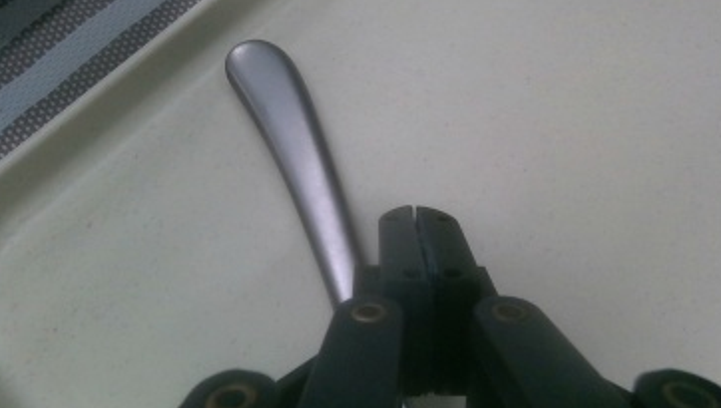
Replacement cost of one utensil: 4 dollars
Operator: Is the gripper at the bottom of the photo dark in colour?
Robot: Yes, it is dark.
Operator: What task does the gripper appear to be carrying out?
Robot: Apparently picking up or placing a metal utensil.
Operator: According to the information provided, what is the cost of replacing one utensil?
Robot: The replacement cost of one utensil is 4 dollars.
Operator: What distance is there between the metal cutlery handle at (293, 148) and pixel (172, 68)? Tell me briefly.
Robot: Going straight from the metal cutlery handle at (293, 148) to pixel (172, 68) covers 0.042 metres.
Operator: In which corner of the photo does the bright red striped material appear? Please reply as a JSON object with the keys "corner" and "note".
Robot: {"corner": "upper left", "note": "The striped material is grey and bluish, not bright red."}
